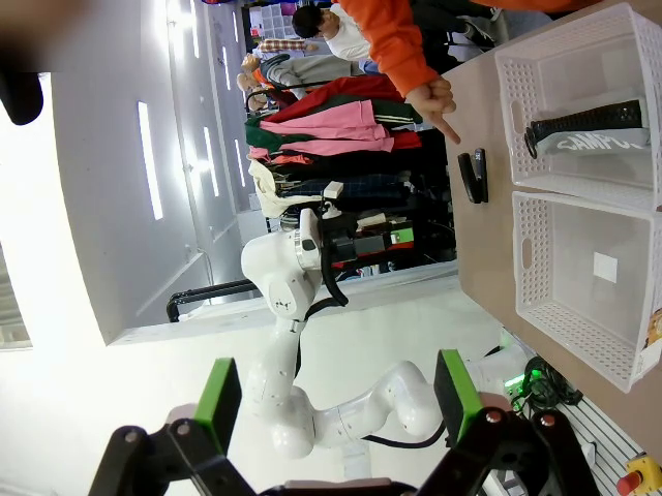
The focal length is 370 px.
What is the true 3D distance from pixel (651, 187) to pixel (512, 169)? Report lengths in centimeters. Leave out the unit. 23.5
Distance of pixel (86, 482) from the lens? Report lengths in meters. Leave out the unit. 2.243
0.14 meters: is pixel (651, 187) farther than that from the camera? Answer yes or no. yes
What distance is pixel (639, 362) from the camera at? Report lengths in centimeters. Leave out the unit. 31.5
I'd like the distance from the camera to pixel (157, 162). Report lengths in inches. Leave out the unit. 127.9
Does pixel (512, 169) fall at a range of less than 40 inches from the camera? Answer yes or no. yes
